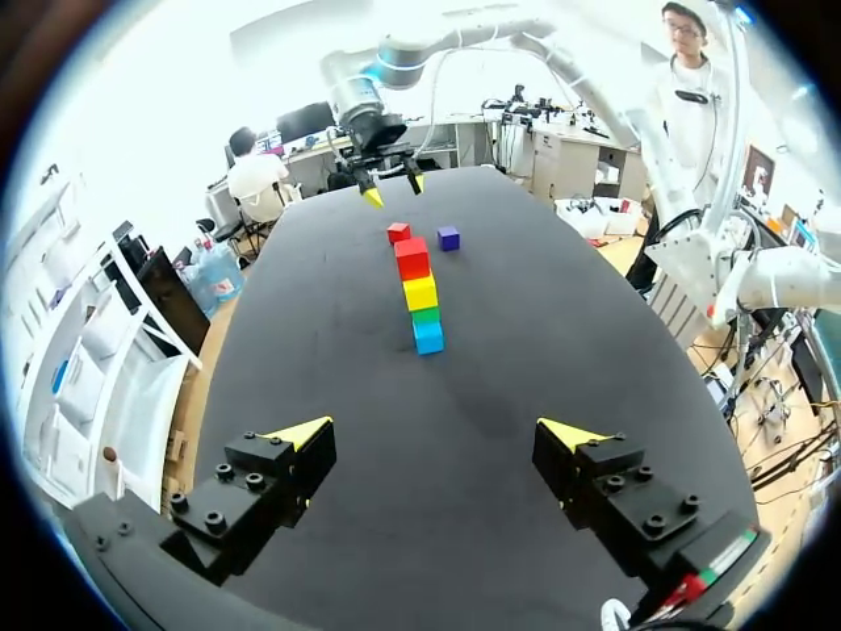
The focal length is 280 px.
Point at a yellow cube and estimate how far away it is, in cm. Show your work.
Pixel: (422, 296)
Opposite edges: (405, 296), (436, 289)
Size in the image = sqrt((436 - 405)^2 + (296 - 289)^2) = 32 px
True size ≈ 3.1 cm
Distance = focal length * true size / size in the image = 280 * 3.1 / 32 = 27.1 cm
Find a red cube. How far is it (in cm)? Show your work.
Pixel: (413, 255)
Opposite edges: (397, 263), (428, 255)
Size in the image = sqrt((428 - 397)^2 + (263 - 255)^2) = 32 px
True size ≈ 3.2 cm
Distance = focal length * true size / size in the image = 280 * 3.2 / 32 = 28.0 cm
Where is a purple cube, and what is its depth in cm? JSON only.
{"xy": [448, 235], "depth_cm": 44.8}
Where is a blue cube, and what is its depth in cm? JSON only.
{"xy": [427, 334], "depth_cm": 30.6}
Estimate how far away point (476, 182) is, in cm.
70.2
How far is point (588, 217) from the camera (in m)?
1.745
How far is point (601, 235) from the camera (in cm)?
186.4
